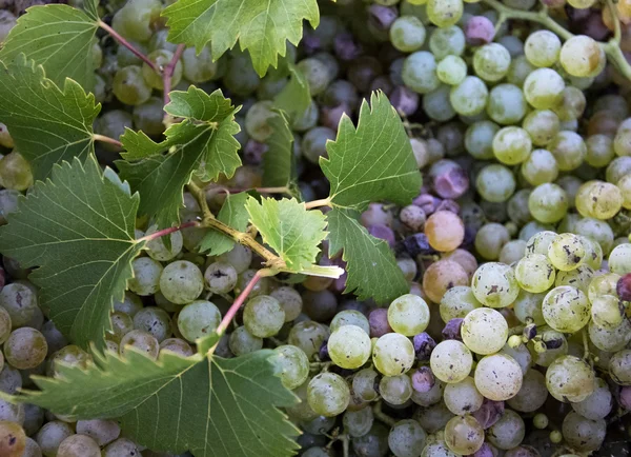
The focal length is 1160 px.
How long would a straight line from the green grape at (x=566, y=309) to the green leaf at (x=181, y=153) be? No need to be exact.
Looks like 0.14 m.

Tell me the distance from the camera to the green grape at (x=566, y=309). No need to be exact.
Roughly 0.37 m from the viewpoint.

